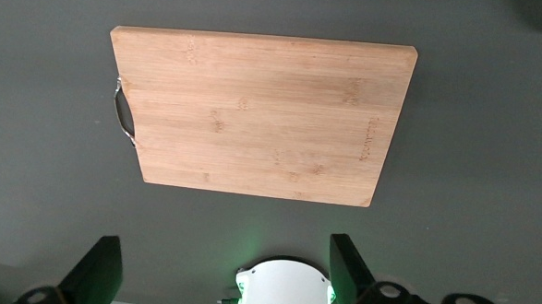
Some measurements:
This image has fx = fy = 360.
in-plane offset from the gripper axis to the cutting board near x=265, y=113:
2.9 centimeters to the right; 4.9 centimeters up.
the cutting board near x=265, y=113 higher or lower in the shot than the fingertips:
Higher.
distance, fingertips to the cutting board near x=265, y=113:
27.8 centimeters.
